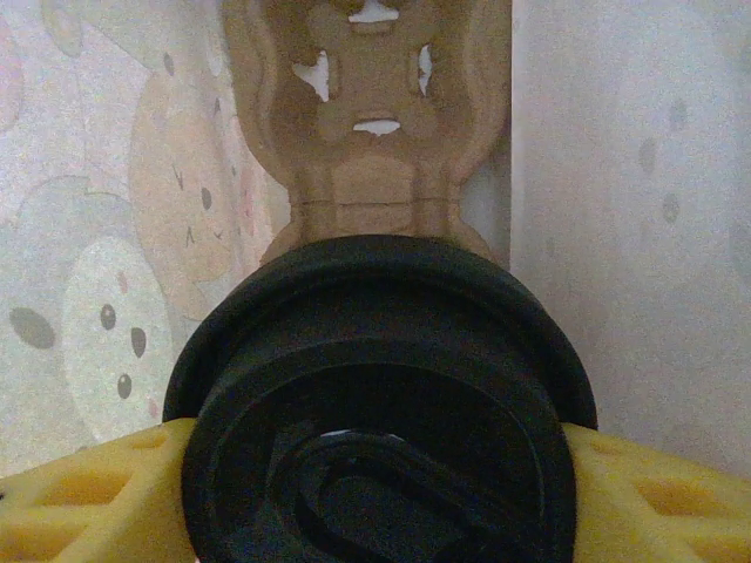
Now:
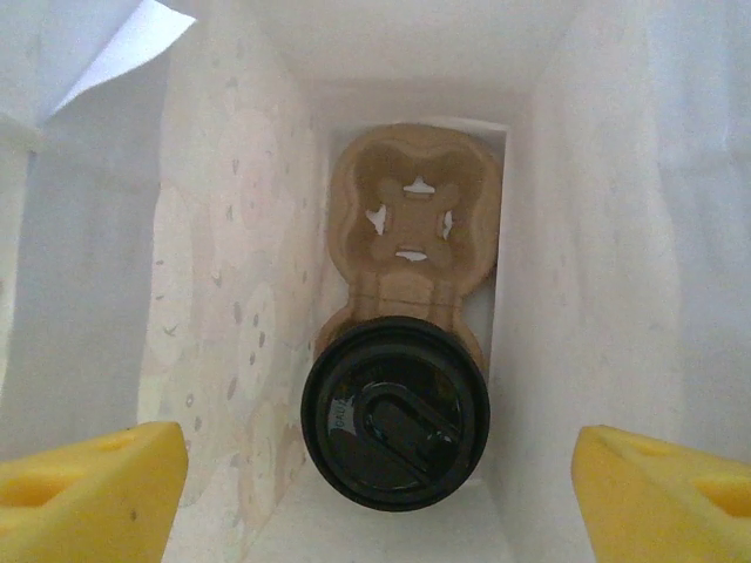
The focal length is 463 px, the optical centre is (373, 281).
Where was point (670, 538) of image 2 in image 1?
on the gripper
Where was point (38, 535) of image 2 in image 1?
on the gripper
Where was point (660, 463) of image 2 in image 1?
on the gripper
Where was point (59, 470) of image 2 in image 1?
on the gripper
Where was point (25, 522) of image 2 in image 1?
on the gripper
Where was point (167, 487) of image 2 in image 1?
on the gripper
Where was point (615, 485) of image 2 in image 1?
on the gripper
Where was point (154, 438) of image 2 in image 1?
on the gripper
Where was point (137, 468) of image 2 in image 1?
on the gripper
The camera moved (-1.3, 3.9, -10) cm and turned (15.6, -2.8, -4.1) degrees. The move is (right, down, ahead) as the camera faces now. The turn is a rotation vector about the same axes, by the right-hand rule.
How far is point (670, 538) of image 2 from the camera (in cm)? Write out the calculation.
Match in image 1: it moves with the camera, so can't triangulate
Depth by eye ≈ 6.5 cm
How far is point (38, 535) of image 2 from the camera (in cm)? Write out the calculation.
Match in image 1: it moves with the camera, so can't triangulate
Depth by eye ≈ 5.6 cm
